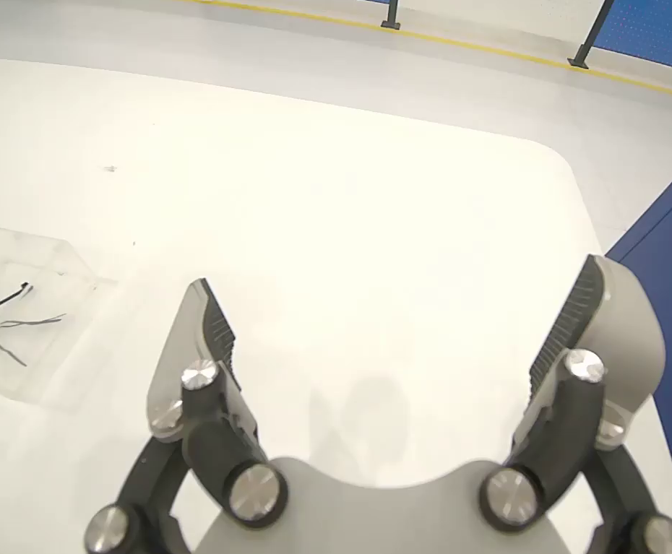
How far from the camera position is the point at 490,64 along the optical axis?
2152 mm

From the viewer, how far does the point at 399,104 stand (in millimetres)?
1812

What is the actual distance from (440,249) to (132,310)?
23.4 cm

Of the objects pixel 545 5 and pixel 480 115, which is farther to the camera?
pixel 545 5

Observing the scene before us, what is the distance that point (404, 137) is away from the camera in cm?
37.5

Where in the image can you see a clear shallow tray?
(51,249)

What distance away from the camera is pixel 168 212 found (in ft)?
0.99

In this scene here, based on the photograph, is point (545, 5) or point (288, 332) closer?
point (288, 332)

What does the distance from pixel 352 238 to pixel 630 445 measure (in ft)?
0.77

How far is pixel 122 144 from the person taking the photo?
358 mm

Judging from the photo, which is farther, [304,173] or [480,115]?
[480,115]

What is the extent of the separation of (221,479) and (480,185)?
33.7cm

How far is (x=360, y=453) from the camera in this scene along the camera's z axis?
19.3 cm

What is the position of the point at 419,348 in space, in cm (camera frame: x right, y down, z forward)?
(5.9, 4.8, 23.0)

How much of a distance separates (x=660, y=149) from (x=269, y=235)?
240.5 cm

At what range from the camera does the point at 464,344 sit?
230mm

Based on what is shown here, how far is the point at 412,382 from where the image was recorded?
0.710 feet

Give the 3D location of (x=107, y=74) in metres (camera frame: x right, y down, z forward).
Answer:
(-0.295, -0.262, 0.446)
